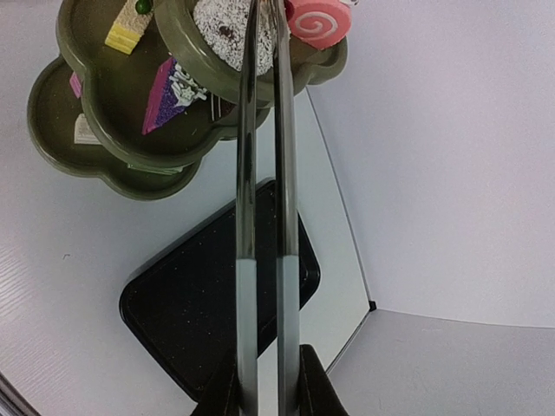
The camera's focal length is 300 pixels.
extra depth of the spot at pixel (390, 47) over the pink swirl roll at pixel (316, 19): 28.9 cm.
farther of the black tray at pixel (217, 303) and the speckled pastry at pixel (221, 30): The black tray.
the spot at pixel (474, 132) depth: 44.5 cm.
distance from camera to the spot at pixel (45, 188): 27.3 cm.
